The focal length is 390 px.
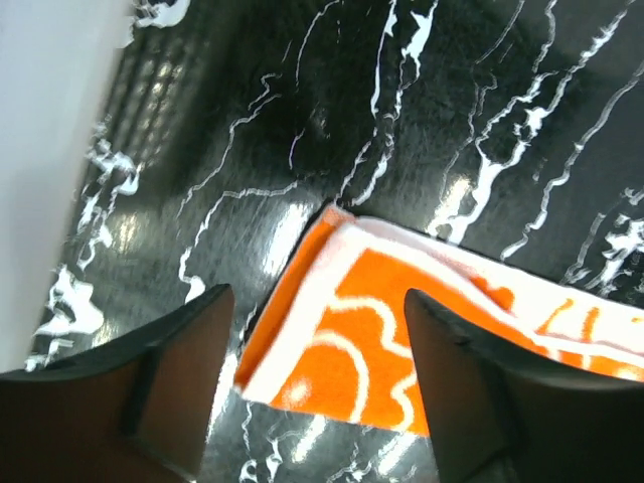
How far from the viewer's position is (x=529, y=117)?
171 mm

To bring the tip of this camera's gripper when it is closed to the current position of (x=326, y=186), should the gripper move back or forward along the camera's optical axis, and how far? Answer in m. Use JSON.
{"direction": "forward", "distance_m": 0.026}

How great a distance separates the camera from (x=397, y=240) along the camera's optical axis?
0.615 ft

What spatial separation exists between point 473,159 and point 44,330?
225 mm

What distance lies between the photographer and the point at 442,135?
170 mm

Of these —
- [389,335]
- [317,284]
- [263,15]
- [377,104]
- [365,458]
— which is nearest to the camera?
[263,15]

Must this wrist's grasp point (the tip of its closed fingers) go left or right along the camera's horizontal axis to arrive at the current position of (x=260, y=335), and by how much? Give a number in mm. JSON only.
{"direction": "left", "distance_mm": 31}

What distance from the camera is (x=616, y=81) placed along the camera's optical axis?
6.59 inches

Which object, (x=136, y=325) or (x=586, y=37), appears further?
(x=136, y=325)

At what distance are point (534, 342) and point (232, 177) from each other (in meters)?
0.199

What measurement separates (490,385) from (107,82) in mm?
158

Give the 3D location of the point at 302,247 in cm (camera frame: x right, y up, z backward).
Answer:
(-1.0, -0.1, -18.5)

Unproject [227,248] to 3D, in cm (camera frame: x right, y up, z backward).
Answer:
(-4.5, -0.1, -18.5)

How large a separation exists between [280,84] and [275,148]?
0.084 feet

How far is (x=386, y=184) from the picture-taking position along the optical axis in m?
0.179

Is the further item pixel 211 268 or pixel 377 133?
pixel 211 268

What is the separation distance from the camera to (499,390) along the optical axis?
69 mm

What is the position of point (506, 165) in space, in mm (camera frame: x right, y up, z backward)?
(85, 37, -181)

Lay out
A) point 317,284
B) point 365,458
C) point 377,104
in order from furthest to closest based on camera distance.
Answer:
point 365,458 > point 317,284 > point 377,104

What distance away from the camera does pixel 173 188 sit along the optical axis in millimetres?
168

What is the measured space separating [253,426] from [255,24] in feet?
0.737

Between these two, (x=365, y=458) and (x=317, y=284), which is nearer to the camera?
(x=317, y=284)

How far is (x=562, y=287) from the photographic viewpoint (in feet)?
0.728

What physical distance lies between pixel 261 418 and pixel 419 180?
17.5 cm

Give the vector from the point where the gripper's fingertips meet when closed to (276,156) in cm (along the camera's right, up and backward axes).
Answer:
(-1.8, 5.7, -1.7)

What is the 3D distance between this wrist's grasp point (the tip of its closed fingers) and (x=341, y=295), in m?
0.045

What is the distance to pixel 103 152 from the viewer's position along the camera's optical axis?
0.157 metres
